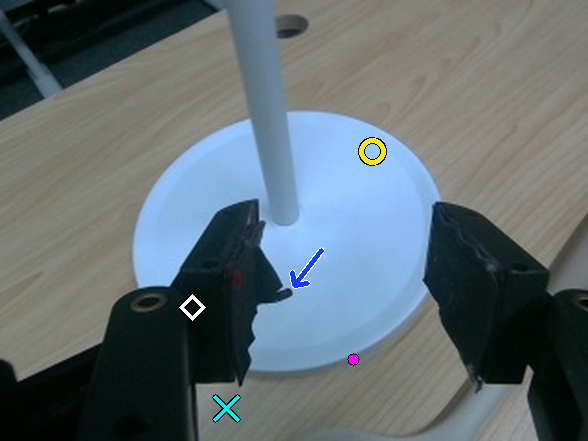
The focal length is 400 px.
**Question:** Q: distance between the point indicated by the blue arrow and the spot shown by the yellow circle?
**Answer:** Estimated: 4.8 in.

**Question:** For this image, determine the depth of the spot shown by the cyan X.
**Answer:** Its depth is about 8.6 in.

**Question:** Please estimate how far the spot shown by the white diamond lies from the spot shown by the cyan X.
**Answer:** roughly 6.6 in

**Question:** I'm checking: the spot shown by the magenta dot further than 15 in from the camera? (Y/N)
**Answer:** N

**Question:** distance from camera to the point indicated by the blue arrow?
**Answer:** About 9.6 in.

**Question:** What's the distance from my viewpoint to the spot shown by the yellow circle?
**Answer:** Looks like 11.7 in.

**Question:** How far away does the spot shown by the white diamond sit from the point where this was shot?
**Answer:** I'd say 3.0 in.

